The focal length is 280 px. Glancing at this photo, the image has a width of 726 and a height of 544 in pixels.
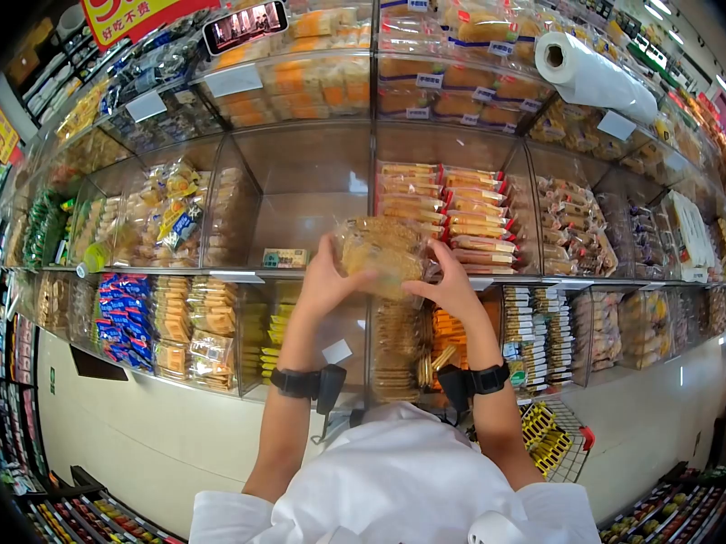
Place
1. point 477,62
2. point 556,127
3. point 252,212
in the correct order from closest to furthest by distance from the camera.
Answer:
1. point 477,62
2. point 556,127
3. point 252,212

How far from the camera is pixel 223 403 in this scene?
1316mm

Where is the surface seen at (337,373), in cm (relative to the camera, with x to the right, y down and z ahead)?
(-3.6, 13.8, 36.1)

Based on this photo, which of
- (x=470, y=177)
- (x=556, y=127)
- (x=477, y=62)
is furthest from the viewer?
(x=470, y=177)

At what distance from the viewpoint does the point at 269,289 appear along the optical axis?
0.77m

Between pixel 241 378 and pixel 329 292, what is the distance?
0.40 meters

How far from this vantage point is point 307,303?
1.154ft

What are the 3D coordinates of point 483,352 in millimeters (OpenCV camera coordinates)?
(161, 108, 337)

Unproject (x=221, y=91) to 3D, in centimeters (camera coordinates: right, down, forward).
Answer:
(-23.7, -30.0, 34.7)

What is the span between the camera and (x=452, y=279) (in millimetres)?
350

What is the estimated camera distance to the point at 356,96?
1.351 ft

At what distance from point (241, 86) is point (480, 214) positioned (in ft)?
1.66

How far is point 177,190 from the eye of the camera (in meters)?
0.53

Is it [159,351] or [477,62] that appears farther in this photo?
[159,351]

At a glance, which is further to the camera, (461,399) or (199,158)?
(199,158)

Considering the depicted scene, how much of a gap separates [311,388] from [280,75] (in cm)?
47.9

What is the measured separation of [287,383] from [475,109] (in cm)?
53.4

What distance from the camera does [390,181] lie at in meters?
0.56

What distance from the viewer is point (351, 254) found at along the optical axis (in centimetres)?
36.1

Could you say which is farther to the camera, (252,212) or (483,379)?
(252,212)

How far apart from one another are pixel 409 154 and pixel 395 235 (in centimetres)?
29.5

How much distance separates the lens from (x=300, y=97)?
16.01 inches

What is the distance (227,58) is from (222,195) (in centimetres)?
30.4
